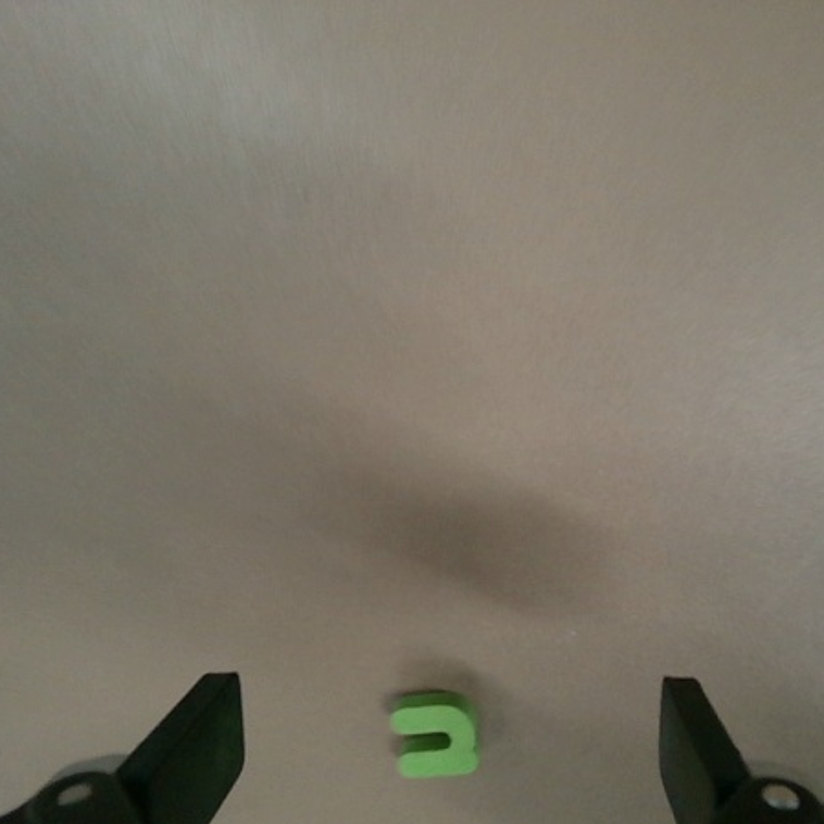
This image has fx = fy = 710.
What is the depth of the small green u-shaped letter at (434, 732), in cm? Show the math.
True span ≈ 2.5 cm
Endpoints: (431, 691), (438, 777)
Apparent span = √((438 − 431)² + (777 − 691)²) = 86 px
Depth = focal length × true span ÷ apparent span = 710 × 2.5 ÷ 86 = 20.6 cm
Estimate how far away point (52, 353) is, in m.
0.201
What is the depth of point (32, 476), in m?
0.208
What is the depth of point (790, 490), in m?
0.198
